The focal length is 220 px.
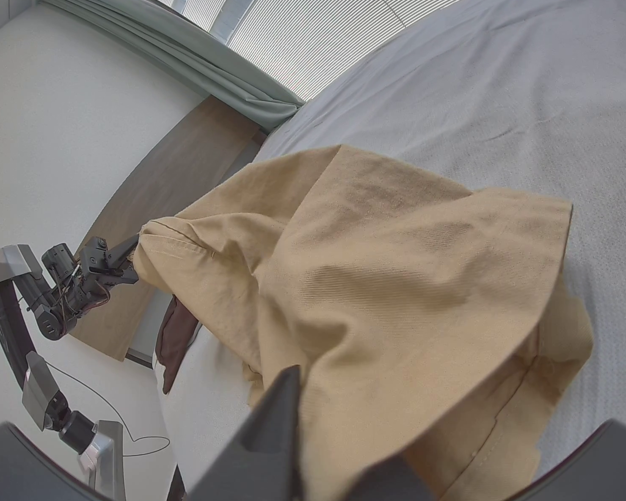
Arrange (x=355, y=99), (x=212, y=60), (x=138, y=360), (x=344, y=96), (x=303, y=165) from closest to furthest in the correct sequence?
1. (x=303, y=165)
2. (x=355, y=99)
3. (x=344, y=96)
4. (x=138, y=360)
5. (x=212, y=60)

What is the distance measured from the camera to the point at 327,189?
0.133m

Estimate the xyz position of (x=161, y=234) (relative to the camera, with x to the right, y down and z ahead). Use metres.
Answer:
(-0.183, -0.020, 0.232)

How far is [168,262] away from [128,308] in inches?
32.64

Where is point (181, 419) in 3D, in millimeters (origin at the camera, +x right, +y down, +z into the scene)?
(-229, 297, 285)

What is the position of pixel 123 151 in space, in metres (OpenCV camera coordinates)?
(-0.962, -0.506, 0.830)

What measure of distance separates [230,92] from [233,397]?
4.598ft

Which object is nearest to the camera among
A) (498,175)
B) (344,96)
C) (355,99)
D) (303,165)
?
(498,175)

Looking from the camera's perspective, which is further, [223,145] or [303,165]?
[223,145]

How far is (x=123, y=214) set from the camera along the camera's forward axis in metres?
0.771

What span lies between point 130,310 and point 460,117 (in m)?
1.129

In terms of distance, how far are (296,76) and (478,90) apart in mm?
1191

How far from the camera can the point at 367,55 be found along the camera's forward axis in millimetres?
747

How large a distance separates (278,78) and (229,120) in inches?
15.34

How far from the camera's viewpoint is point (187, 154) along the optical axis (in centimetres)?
99.4

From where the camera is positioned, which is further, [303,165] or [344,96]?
[344,96]

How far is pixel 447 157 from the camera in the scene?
0.546ft

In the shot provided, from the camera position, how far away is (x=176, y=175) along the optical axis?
947 millimetres

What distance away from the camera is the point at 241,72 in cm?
96.0

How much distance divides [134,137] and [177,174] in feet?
1.175

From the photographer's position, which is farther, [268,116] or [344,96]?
[268,116]

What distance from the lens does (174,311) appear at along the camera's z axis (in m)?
0.515

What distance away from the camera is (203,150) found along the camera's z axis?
3.451ft
